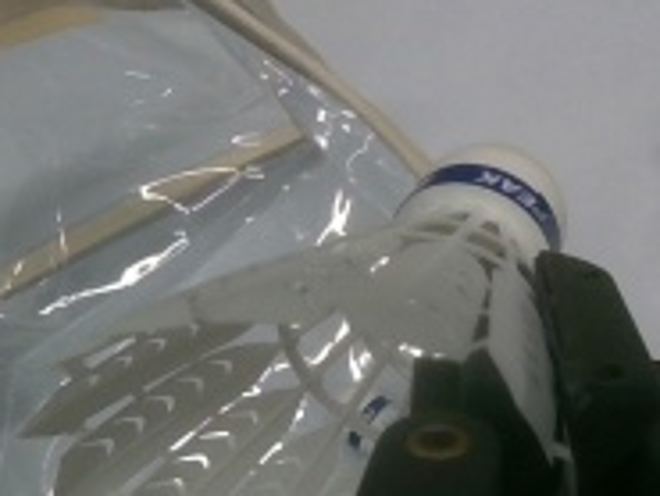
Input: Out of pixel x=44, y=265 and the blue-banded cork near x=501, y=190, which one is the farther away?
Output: Pixel x=44, y=265.
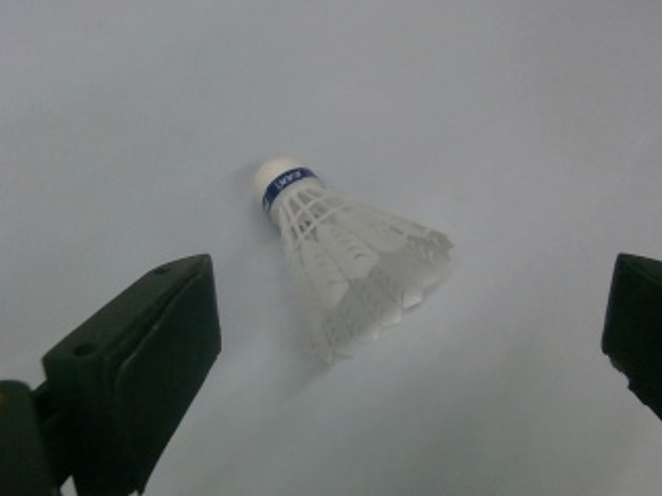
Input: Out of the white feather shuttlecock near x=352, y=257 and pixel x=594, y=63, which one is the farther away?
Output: Pixel x=594, y=63.
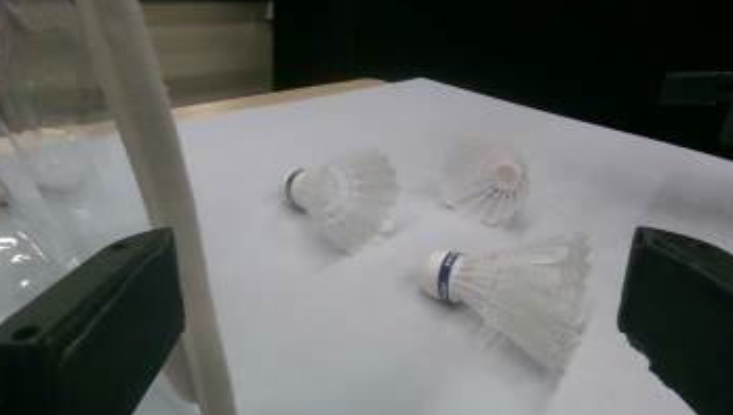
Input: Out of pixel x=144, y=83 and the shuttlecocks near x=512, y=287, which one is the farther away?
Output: The shuttlecocks near x=512, y=287.
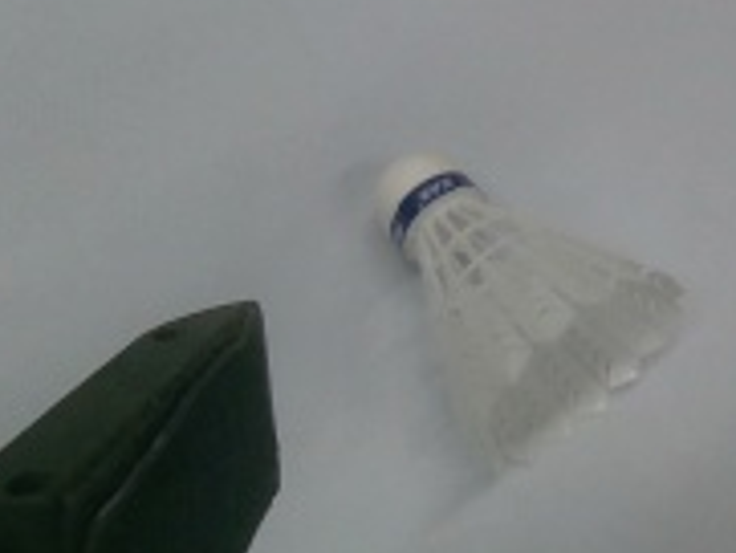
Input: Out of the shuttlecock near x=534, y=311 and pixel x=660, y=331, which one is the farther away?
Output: Pixel x=660, y=331.
